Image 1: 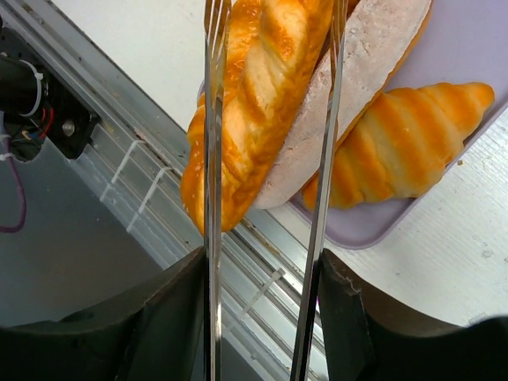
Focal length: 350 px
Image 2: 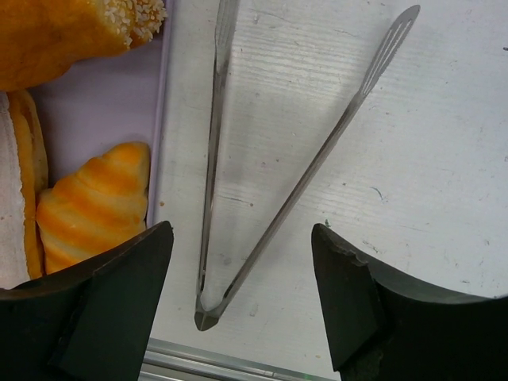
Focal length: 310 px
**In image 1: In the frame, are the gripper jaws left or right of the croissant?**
left

